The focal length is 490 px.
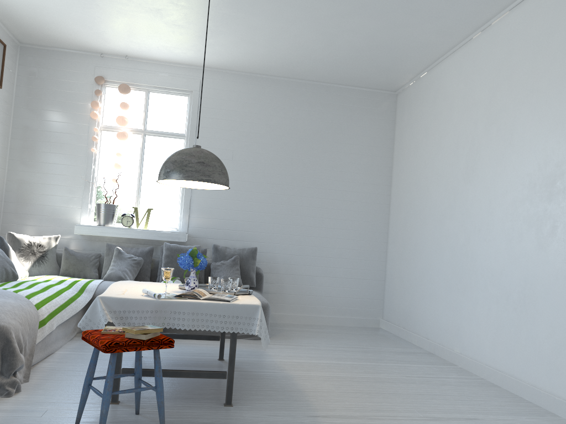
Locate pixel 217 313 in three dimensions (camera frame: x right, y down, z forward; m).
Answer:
(-0.45, 0.64, 3.39)

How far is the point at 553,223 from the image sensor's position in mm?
4037

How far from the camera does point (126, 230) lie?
22.0ft

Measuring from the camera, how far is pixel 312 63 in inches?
266

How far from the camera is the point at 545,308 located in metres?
4.04

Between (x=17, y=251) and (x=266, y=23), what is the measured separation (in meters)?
4.08

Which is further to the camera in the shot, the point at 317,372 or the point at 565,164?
the point at 317,372

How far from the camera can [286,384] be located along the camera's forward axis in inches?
160

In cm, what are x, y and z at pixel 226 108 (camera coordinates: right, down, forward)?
(-83, -167, 728)

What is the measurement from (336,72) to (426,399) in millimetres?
4737

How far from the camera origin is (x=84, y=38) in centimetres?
647

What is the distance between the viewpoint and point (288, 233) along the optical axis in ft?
24.2

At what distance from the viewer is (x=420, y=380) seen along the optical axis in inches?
178

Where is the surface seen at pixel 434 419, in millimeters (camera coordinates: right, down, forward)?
(1074, 1407, 3471)

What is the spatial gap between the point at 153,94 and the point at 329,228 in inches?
130

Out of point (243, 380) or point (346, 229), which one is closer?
point (243, 380)

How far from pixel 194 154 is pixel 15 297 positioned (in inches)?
79.4

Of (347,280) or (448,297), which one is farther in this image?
(347,280)

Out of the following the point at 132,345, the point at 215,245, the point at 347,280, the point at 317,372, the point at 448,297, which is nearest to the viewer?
the point at 132,345

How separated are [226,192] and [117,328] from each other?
4394 mm

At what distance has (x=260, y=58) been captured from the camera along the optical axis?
22.1 ft

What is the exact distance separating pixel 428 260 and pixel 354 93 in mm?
2961

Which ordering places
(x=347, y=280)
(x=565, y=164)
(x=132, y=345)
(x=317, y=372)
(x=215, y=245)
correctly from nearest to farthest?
(x=132, y=345), (x=565, y=164), (x=317, y=372), (x=215, y=245), (x=347, y=280)
